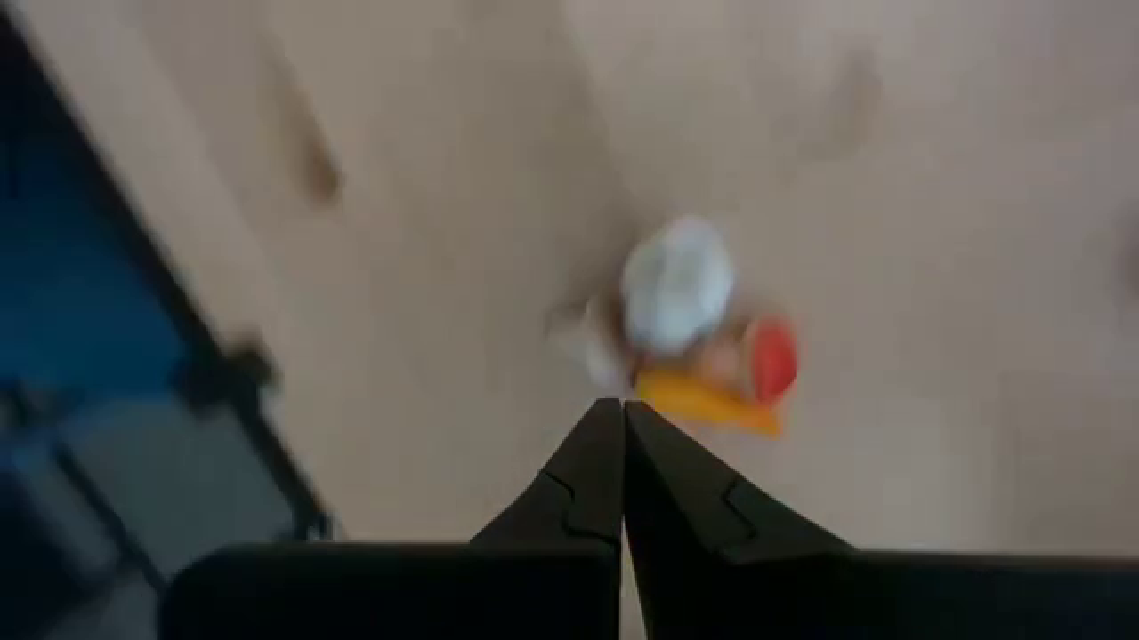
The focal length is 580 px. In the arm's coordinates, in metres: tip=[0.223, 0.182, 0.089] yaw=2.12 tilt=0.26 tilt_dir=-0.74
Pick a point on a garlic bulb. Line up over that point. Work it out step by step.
Garlic bulb: at (677, 287)
Spot straight below the gripper: (665, 300)
Offset right in the picture ≈ 0.003 m
Offset up in the picture ≈ 0.004 m
Picture right, in the arm's axes = (cos(yaw), sin(yaw)) = (cos(2.12), sin(2.12)) = (-0.522, 0.853)
Picture up, in the arm's axes = (-sin(yaw), cos(yaw)) = (-0.853, -0.522)
Move = offset right × picture right + offset up × picture up = 0.003 × (-0.522, 0.853) + 0.004 × (-0.853, -0.522) = (-0.005, 0.000) m
New position = tip + move = (0.223, 0.182) + (-0.005, 0.000) = (0.218, 0.182) m
Length of the move = √((-0.005)² + 0.000²) = 0.005 m
Lined up to begin with (within 0.02 m)? 0.005 < 0.02, so yes
